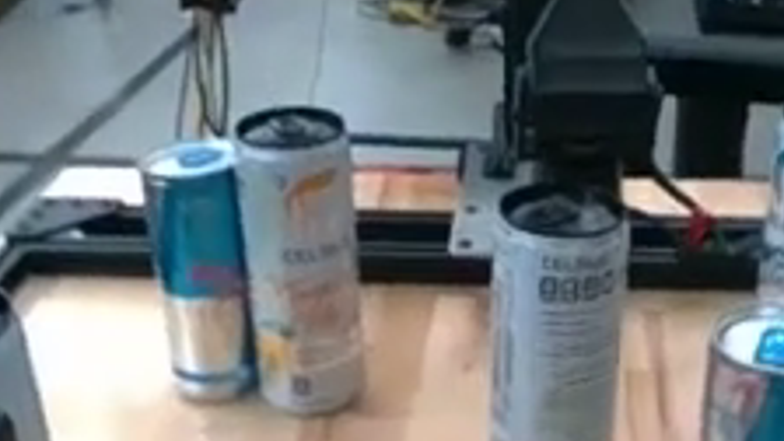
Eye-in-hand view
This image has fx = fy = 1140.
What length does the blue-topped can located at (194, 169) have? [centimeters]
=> 13.8
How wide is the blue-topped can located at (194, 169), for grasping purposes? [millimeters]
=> 46
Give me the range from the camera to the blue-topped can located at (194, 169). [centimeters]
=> 56.6
